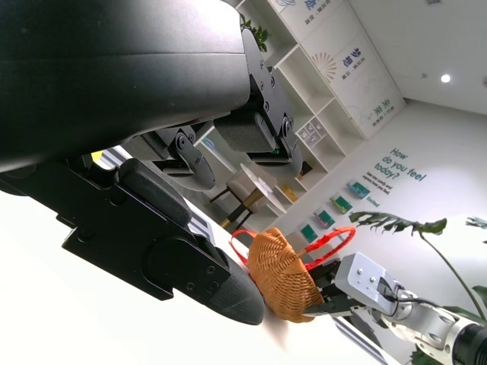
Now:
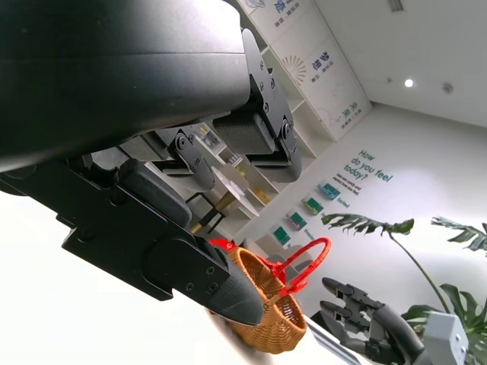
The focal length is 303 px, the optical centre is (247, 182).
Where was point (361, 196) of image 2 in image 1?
[391, 195]
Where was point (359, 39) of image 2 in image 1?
[392, 34]
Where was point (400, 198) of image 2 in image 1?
[434, 198]
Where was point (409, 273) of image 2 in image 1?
[441, 274]
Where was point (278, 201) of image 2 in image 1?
[306, 199]
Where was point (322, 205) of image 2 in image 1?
[351, 204]
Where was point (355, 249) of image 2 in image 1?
[385, 249]
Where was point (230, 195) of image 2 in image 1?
[259, 192]
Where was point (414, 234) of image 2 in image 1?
[446, 235]
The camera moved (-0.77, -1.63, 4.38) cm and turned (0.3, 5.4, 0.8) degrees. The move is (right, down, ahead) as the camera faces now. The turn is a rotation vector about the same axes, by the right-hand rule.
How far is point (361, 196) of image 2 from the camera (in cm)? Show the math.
Match in image 1: (391, 195)
Lens distortion: small
Corrected for the turn = (391, 195) rotated by (-0.3, -5.4, -0.8) degrees = (358, 194)
Shift in x = 358 − 361 = -3 px, too small to triangulate
Depth ≈ 346.1 cm
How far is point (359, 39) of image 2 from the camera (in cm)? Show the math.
Match in image 1: (392, 34)
Lens distortion: small
Corrected for the turn = (392, 34) rotated by (-0.3, -5.4, -0.8) degrees = (356, 40)
Shift in x = 356 − 359 = -3 px, too small to triangulate
Depth ≈ 336.7 cm
